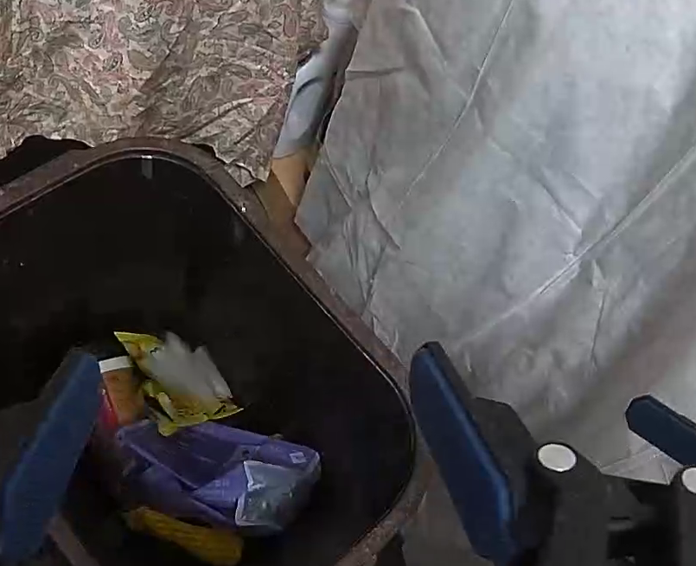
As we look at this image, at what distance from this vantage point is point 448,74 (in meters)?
0.42

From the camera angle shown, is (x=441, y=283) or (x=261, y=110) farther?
(x=261, y=110)

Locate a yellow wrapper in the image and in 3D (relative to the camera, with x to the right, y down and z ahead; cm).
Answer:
(181, 382), at (-15.6, 9.8, 48.9)

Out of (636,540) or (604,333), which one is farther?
(604,333)

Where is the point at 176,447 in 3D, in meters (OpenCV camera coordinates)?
(-0.140, 0.144, 0.423)

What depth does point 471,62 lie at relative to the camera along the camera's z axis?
1.282ft

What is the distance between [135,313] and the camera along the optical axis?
1.555 feet

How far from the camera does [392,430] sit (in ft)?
1.04

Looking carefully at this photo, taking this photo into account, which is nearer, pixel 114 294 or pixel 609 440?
pixel 609 440

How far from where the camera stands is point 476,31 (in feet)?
1.23

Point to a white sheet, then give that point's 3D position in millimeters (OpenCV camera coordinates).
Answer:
(642,110), at (206, -107, 308)

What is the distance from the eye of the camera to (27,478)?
0.07 meters

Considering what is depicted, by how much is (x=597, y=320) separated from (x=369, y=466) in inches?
8.20

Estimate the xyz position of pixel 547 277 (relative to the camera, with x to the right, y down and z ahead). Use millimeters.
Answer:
(166, -1, 418)

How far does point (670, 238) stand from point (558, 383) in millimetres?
169

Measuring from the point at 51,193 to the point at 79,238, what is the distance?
0.186ft

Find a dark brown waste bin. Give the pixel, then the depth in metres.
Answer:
(392, 395), 0.309 metres

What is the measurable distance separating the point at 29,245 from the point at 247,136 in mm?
486

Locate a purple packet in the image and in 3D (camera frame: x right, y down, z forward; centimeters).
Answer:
[219, 478], at (-9.6, 15.7, 39.4)

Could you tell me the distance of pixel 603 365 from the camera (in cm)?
39.3

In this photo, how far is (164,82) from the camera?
591mm
